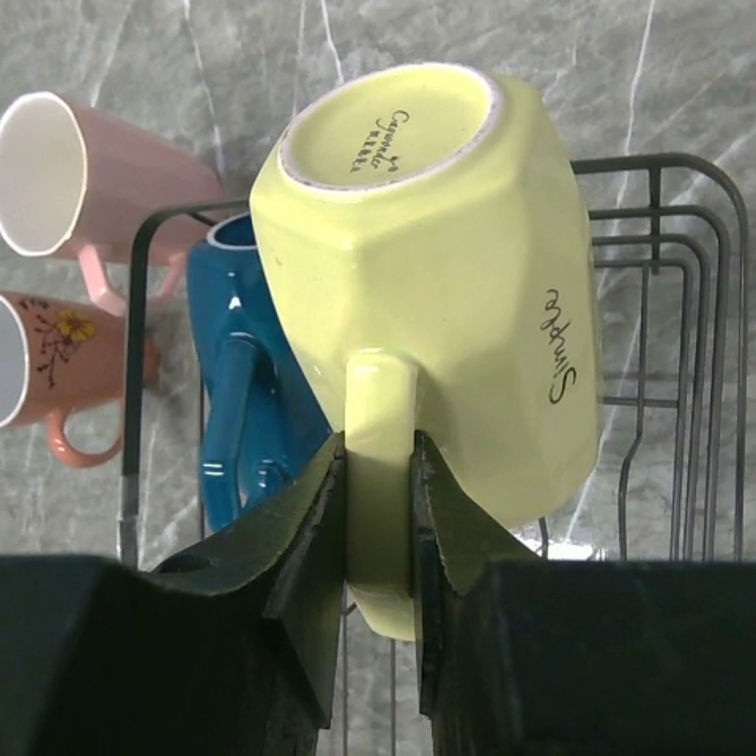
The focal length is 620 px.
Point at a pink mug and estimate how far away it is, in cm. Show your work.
Position in the image: (77, 177)
Edge pixels: (45, 255), (131, 126)
Apparent size = sqrt((131 - 45)**2 + (255 - 126)**2) = 155 px
Real size ~ 8.3 cm
Distance from the camera = focal length * real size / apparent size = 620 * 8.3 / 155 = 33.2 cm
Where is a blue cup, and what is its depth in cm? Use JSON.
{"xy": [266, 426], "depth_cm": 23.7}
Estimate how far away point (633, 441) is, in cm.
29.4
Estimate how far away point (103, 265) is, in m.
0.316
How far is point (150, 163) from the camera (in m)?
0.334
